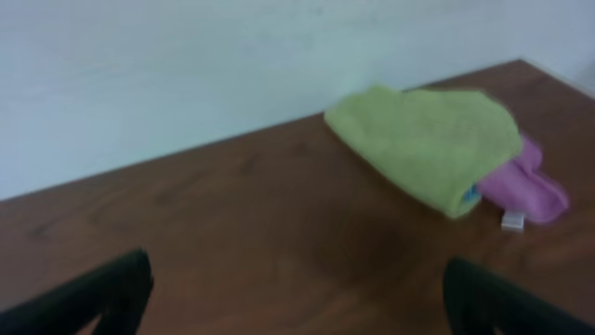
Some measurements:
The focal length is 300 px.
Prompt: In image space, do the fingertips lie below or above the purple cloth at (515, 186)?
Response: below

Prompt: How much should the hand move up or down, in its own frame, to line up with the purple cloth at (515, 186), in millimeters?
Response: 89 mm down

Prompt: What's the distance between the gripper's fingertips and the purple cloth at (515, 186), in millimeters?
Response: ~346 mm

